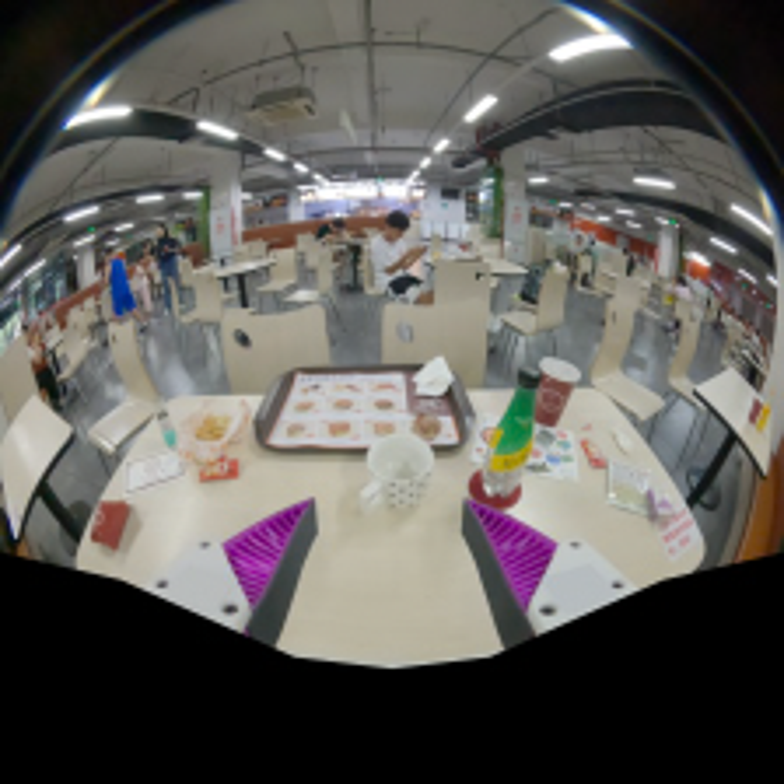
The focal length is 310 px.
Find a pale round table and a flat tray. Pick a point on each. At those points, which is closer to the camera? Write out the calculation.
Pale round table: pixel (369, 603), depth ≈ 30.4 cm
Flat tray: pixel (341, 411), depth ≈ 62.2 cm
Depths: 30.4 < 62.2
Answer: pale round table
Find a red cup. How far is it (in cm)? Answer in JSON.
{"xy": [554, 386], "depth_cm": 53.4}
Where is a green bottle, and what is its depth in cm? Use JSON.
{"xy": [512, 439], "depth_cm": 37.3}
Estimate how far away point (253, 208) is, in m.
6.336
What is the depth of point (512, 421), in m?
0.369
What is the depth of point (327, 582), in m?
0.327
